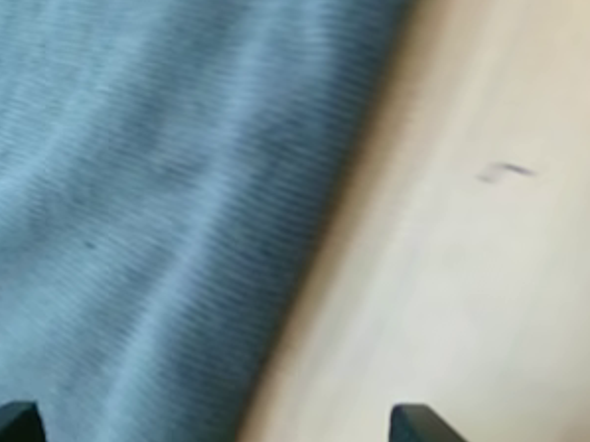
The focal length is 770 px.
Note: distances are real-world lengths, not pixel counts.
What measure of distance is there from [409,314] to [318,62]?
6.1 cm

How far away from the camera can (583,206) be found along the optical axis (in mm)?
132

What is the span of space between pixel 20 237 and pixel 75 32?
0.210 feet

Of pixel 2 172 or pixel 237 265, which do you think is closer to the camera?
pixel 237 265

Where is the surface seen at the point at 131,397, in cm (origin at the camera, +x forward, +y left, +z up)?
(18.6, 4.0, -4.3)

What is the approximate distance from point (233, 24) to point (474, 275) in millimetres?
91

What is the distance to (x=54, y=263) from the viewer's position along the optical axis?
21.7cm

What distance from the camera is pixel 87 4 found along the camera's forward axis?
0.232 metres

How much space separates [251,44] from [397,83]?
43mm

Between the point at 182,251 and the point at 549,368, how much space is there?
0.092 metres

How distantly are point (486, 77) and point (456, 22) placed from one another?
1.5 cm

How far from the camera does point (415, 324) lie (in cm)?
14.8

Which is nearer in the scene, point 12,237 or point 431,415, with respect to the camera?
point 431,415

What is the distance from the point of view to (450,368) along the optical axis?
14.2 cm

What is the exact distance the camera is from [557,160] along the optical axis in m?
0.137

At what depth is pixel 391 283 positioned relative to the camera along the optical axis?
0.153 meters

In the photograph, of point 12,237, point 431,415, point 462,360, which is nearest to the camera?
point 431,415

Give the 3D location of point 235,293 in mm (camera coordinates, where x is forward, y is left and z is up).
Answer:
(173, 13, -16)

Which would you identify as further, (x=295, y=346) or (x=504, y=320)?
(x=295, y=346)

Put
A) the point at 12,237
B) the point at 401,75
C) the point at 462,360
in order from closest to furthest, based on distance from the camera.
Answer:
the point at 462,360 → the point at 401,75 → the point at 12,237

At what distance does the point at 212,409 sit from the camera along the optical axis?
172mm

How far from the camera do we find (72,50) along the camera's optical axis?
231 mm

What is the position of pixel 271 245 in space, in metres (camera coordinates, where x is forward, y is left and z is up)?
(0.169, 0.005, -0.005)
